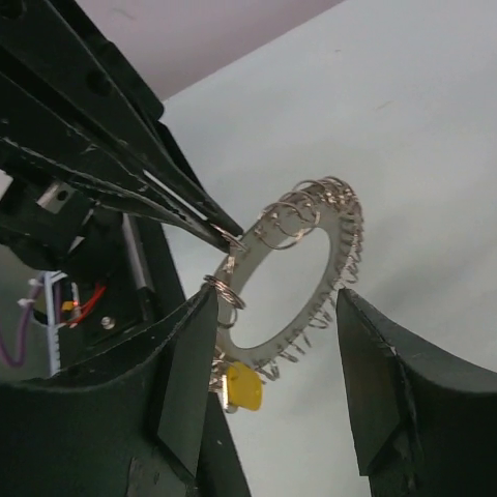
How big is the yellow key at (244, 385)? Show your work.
Actual size ≈ 2.4 cm
Opposite edges: (244, 364), (244, 408)
Apparent size = 408 − 364 = 44 px
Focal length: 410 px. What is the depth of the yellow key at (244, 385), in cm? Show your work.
Distance from the camera = focal length × actual size / apparent size = 410 × 2.4 / 44 = 22.4 cm
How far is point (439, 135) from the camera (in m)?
0.451
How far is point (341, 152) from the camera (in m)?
0.480
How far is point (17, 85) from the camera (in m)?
0.135
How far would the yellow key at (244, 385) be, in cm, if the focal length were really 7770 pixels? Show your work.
Distance from the camera = focal length × actual size / apparent size = 7770 × 2.4 / 44 = 423.8 cm
